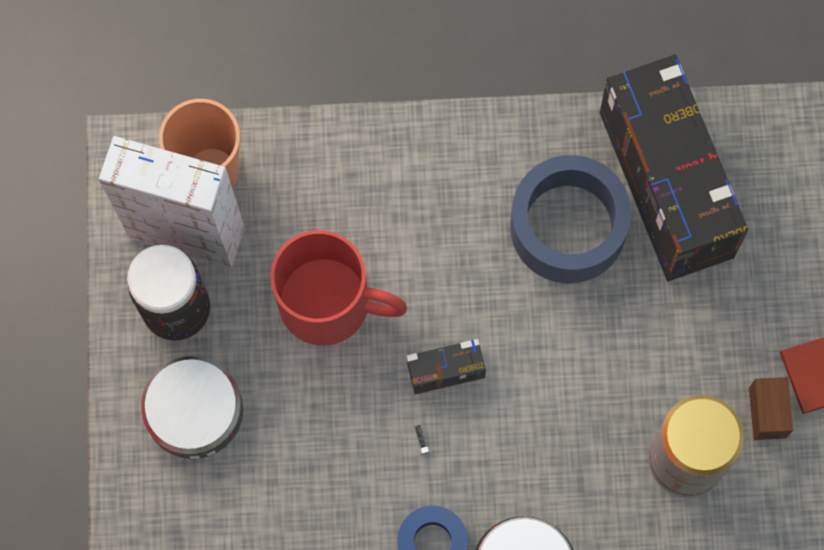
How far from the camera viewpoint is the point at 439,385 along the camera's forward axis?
183.6 cm

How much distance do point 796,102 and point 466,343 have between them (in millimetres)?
378

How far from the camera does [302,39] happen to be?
2690 mm

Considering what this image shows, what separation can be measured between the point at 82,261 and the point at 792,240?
104.6cm

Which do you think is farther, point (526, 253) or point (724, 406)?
point (526, 253)

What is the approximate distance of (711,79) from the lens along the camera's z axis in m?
2.670

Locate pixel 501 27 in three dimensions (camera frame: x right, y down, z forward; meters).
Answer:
(0.113, -0.313, 2.691)

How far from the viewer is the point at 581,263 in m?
1.829

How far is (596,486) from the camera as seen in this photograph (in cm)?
182.8

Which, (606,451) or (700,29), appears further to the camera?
(700,29)

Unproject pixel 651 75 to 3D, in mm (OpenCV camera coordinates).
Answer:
(205, -171, 1823)

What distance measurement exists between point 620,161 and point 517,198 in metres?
0.112

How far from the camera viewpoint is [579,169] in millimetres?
1850

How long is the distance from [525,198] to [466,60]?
0.861 m

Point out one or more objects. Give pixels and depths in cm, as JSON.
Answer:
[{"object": "jar", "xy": [168, 292], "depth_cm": 176.2}]

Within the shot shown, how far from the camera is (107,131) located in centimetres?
191.5

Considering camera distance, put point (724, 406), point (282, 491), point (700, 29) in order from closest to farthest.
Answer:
point (724, 406), point (282, 491), point (700, 29)

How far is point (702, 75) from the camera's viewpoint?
2.671 meters
